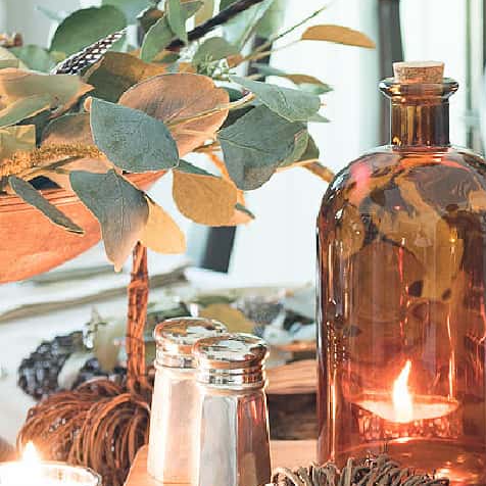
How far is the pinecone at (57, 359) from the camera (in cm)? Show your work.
Endpoints: (21, 391), (119, 362)
Actual span ≈ 6.4 cm
Span in the image = √((119 − 21)² + (391 − 362)²) = 102 px
Focal length ≈ 2490 px
Depth = focal length × actual span / span in the image = 2490 × 6.4 / 102 = 156.2 cm
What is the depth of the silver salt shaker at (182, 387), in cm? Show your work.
Endpoints: (196, 318), (157, 482)
Actual span ≈ 8.6 cm
Span in the image = √((196 − 157)² + (482 − 318)²) = 169 px
Depth = focal length × actual span / span in the image = 2490 × 8.6 / 169 = 126.7 cm
